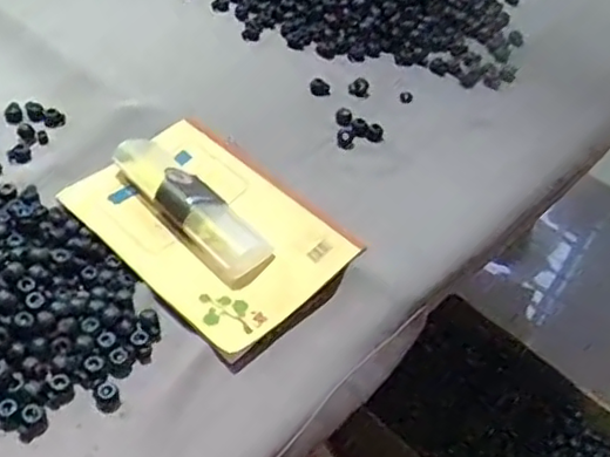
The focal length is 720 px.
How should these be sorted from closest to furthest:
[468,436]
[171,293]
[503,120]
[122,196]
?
[171,293] < [122,196] < [503,120] < [468,436]

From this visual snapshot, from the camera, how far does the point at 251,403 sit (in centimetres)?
47.7

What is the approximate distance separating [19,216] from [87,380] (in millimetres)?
159

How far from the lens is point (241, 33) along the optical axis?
0.779 meters

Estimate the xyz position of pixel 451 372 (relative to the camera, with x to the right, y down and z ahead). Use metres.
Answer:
(0.190, 0.187, 0.946)

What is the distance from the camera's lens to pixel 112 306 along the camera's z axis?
1.652ft

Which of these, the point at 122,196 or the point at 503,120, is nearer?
the point at 122,196

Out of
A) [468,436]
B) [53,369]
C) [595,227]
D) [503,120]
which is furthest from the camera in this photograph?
[595,227]

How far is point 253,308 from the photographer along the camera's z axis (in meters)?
0.523

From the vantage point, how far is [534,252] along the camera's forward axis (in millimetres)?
1611

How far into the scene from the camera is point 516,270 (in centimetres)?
166.4

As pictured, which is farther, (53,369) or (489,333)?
(489,333)

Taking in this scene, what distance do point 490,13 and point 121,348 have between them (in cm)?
62.2

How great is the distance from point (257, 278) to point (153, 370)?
0.104 metres

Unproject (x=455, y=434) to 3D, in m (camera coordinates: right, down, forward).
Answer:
(0.191, 0.262, 0.924)

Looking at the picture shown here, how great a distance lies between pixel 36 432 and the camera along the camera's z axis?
1.448 ft

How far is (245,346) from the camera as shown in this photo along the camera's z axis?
499 mm

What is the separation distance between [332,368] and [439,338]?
475 mm

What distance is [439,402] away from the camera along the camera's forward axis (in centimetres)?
93.5

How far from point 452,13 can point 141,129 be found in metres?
0.406

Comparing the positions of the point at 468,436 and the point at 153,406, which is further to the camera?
the point at 468,436

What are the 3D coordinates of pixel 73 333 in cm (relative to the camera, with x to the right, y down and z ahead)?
(-15.8, 7.2, 48.6)

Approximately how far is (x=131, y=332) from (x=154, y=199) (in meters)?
0.116
